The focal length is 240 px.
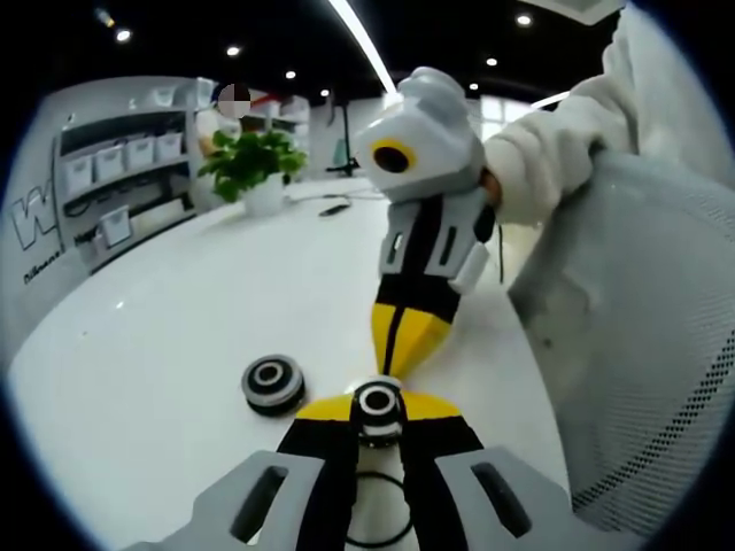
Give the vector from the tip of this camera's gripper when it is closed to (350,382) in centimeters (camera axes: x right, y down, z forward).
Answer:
(-1.9, 1.0, 4.0)

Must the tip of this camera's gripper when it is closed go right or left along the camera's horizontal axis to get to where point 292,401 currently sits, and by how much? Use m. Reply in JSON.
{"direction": "left", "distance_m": 0.053}

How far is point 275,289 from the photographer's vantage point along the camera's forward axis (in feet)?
0.895

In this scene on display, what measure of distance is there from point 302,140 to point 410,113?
171.14 inches

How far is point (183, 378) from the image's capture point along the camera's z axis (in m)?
0.146

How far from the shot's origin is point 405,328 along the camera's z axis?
0.465 feet

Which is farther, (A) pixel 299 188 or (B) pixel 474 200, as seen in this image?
(A) pixel 299 188

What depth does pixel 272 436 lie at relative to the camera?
115mm

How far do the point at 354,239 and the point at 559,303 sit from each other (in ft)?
1.073

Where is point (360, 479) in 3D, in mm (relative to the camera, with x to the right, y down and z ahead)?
(-7, 100, 95)

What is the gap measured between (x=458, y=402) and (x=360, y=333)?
0.099 meters

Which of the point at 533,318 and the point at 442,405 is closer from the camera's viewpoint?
the point at 442,405

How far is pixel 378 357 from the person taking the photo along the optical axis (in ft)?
0.488

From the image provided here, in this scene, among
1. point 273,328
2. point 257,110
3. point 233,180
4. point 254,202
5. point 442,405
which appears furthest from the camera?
point 257,110

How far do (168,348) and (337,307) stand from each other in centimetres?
18.7

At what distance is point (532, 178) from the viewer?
7.02 inches

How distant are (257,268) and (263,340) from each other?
6.76 inches

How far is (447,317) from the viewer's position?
0.455 feet

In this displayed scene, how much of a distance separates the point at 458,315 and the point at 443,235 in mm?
99

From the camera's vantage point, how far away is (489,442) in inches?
4.17

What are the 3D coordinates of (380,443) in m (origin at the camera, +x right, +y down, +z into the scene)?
(0.004, 0.086, 0.110)

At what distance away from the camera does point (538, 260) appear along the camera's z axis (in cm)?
21.8

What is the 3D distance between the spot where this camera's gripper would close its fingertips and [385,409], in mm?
7

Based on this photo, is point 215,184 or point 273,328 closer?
point 273,328

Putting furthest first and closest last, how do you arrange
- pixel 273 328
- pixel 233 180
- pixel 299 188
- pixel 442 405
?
pixel 299 188 → pixel 233 180 → pixel 273 328 → pixel 442 405

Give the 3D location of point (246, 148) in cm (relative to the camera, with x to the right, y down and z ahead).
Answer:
(-37.1, -38.9, 56.3)

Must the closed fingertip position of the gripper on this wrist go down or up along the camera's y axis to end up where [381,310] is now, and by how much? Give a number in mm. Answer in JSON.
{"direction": "up", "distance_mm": 40}
